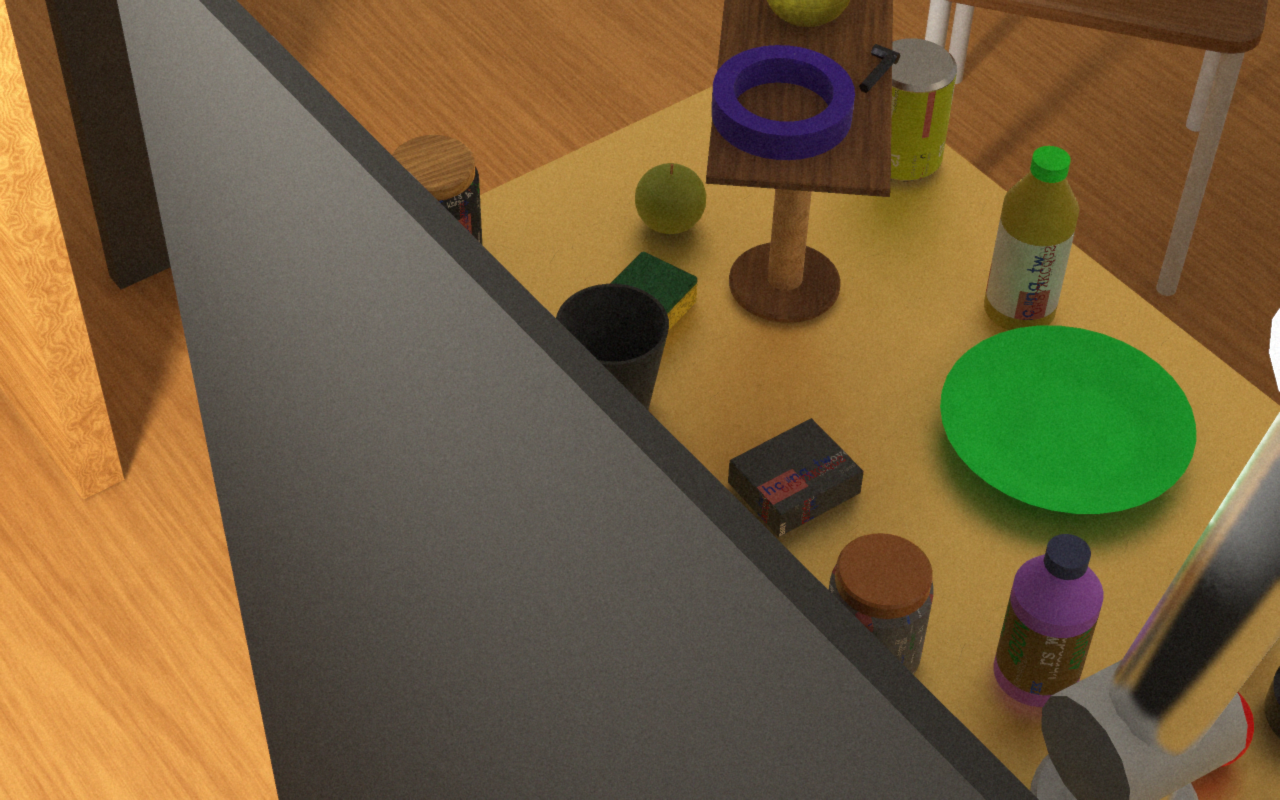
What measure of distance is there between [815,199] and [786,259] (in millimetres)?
137

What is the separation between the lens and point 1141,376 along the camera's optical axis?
67.27 inches

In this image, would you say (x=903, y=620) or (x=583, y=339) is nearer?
(x=903, y=620)

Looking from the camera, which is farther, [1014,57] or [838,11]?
[1014,57]

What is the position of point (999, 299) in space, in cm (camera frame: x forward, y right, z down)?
(175.0, 30.1, -8.4)

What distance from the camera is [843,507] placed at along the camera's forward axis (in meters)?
1.630

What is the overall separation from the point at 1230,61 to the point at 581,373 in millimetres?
1776

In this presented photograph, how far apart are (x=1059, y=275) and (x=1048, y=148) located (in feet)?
0.377

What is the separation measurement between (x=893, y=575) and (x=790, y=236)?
1.255 ft

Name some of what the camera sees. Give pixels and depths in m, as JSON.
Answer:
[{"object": "bottle", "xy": [1048, 622], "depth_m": 1.435}]

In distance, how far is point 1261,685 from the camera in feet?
4.996

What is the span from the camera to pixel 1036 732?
1.492m

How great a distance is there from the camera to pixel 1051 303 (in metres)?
1.747

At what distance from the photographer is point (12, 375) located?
2.712 m

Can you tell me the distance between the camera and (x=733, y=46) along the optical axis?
1.657 meters

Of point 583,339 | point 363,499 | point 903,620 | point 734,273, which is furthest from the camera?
point 734,273

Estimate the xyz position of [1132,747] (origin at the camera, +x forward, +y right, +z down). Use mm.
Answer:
(1293, 304, 215)

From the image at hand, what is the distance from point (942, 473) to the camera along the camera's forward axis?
1655 mm
